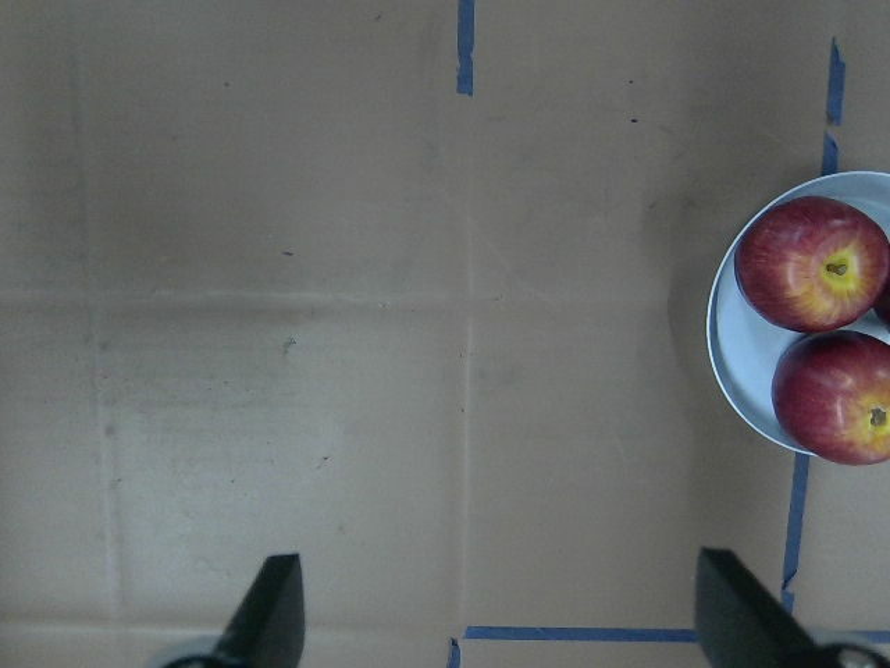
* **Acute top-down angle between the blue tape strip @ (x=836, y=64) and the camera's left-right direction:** 87°
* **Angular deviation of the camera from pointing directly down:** 8°
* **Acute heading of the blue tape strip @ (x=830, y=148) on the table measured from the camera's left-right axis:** 88°
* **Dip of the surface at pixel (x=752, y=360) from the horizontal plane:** 1°
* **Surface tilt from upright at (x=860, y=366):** 52°
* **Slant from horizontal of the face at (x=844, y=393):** 30°
